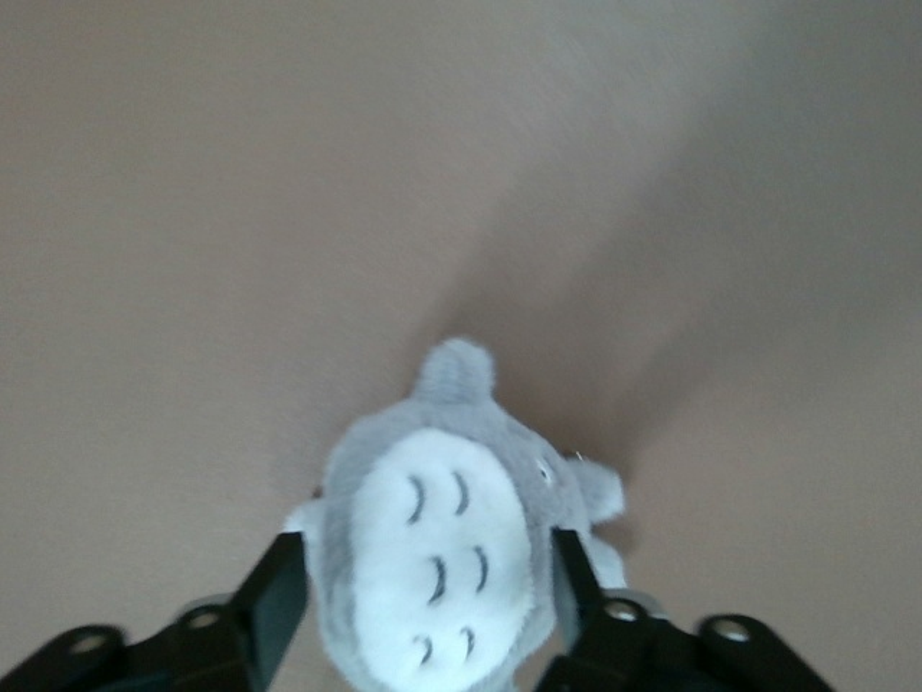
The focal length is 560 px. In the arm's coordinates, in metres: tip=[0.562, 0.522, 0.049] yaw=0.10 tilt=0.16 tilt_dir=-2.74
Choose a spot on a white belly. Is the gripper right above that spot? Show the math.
White belly: pixel (445, 548)
Going straight down, the gripper lands at: (427, 551)
Gap right in the image ≈ 0.009 m
Gap up in the image ≈ 0.009 m
Image right, in the arm's axes = (cos(yaw), sin(yaw)) = (cos(0.10), sin(0.10)) = (0.995, 0.100)
Image up, in the arm's axes = (-sin(yaw), cos(yaw)) = (-0.100, 0.995)
Move = gap right * image right + gap up * image up = 0.009 * (0.995, 0.100) + 0.009 * (-0.100, 0.995) = (0.008, 0.010) m
Goal = tip + move = (0.562, 0.522) + (0.008, 0.010) = (0.570, 0.532) m
Distance to move = sqrt(0.008^2 + 0.010^2) = 0.013 m
Lined up (within 0.02 m)? 0.013 < 0.02, so yes
